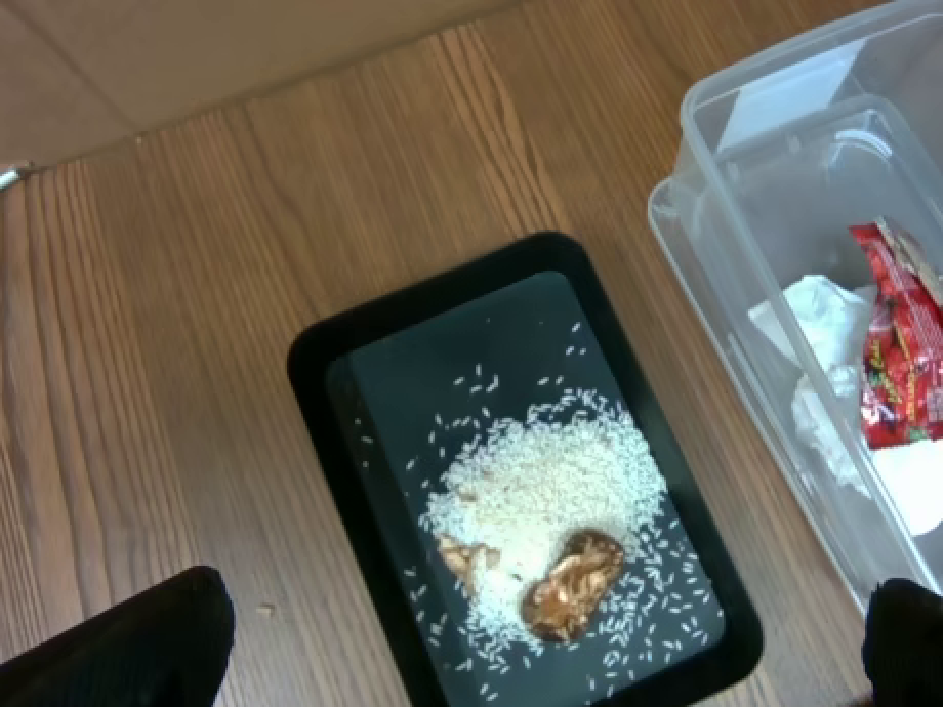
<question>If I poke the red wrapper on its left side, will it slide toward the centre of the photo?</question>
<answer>No</answer>
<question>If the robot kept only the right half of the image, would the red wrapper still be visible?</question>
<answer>Yes</answer>
